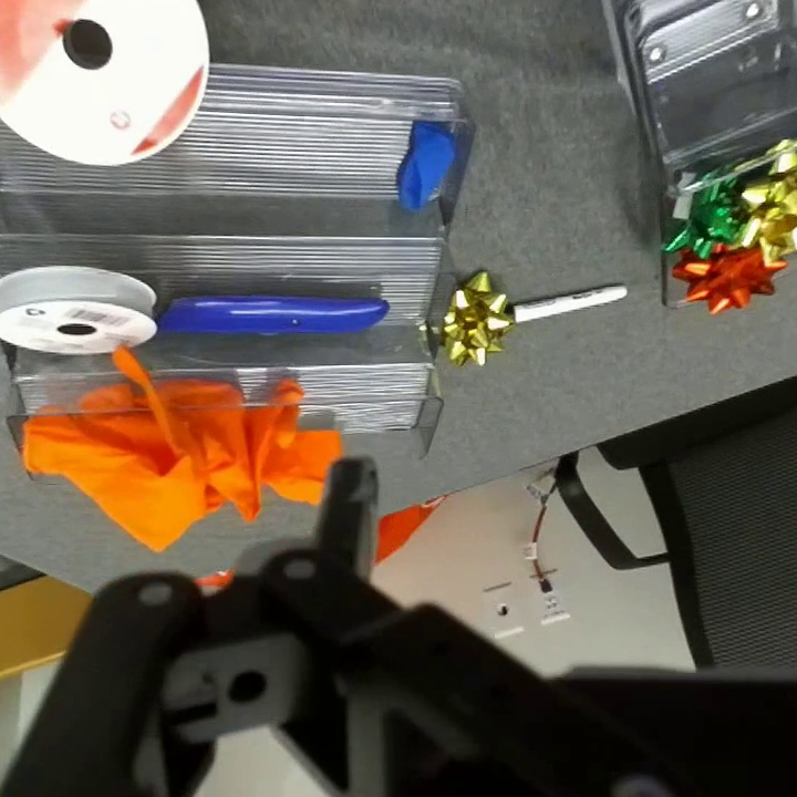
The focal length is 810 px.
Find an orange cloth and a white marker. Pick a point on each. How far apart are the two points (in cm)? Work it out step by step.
Orange cloth: pixel (179, 455), depth: about 47.0 cm
White marker: pixel (570, 302), depth: about 61.3 cm
Offset across the image: about 26.9 cm
Depth offset = 61.3 - 47.0 = 14.3 cm
Straight-line distance = sqrt(offset across the image^2 + depth offset^2) = sqrt(26.9^2 + 14.3^2) = 30.5 cm
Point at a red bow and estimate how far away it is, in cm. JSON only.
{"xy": [728, 276], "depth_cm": 53.0}
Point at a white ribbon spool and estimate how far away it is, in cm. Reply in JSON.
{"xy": [73, 313], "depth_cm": 43.7}
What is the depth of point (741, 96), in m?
0.419
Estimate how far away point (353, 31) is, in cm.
40.9
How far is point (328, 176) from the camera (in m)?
0.477
